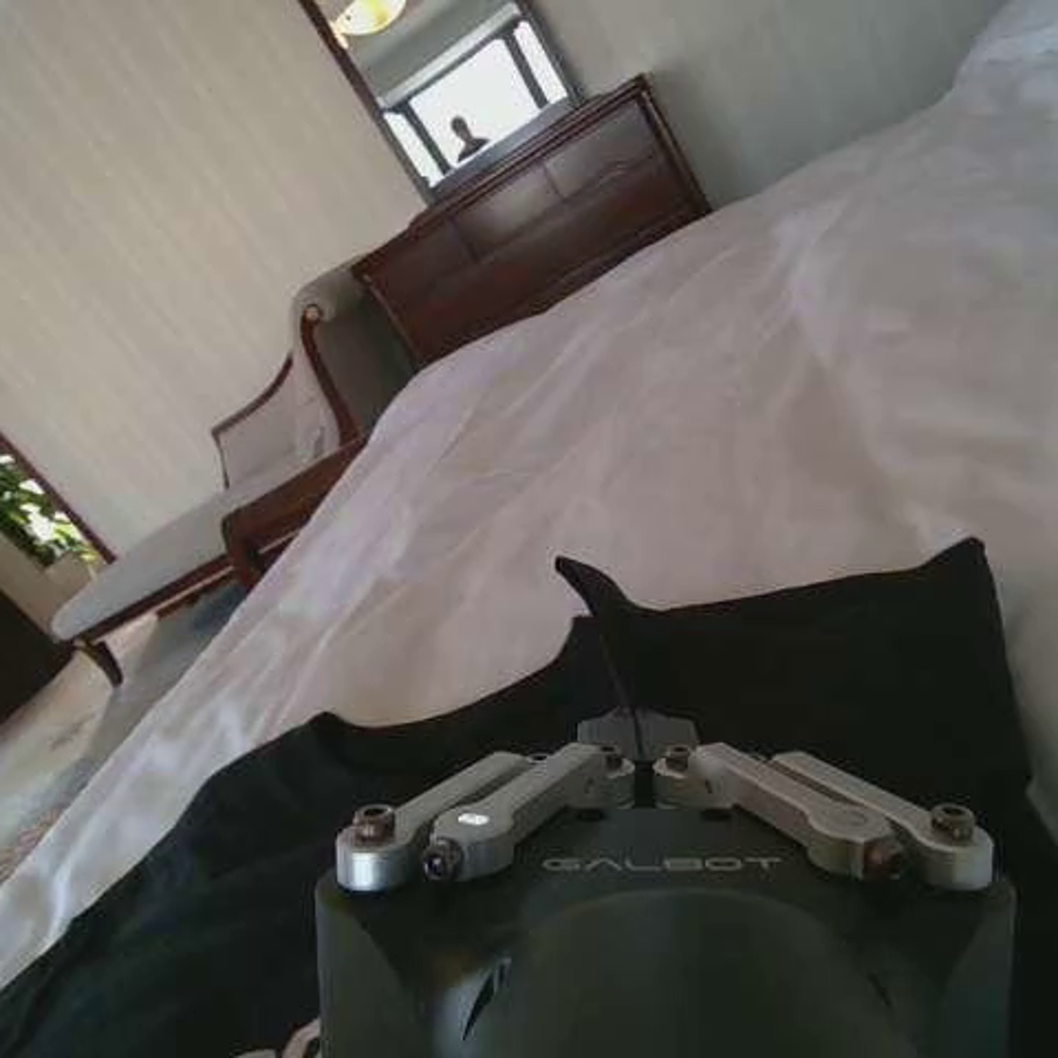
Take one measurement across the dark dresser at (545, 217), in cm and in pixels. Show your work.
Physical size ≈ 112.0 cm
Endpoints: (387, 312), (672, 141)
Size in pixels = √((672 - 387)² + (312 - 141)²) = 332 px
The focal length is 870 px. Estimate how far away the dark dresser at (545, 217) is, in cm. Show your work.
Depth = focal length · physical size / size in pixels = 870 · 112.0 / 332 = 293.5 cm
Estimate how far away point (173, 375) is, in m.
3.736
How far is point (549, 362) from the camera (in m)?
1.025
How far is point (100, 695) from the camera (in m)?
3.649
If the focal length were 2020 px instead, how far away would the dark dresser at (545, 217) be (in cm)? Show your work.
Depth = focal length · physical size / size in pixels = 2020 · 112.0 / 332 = 681.4 cm
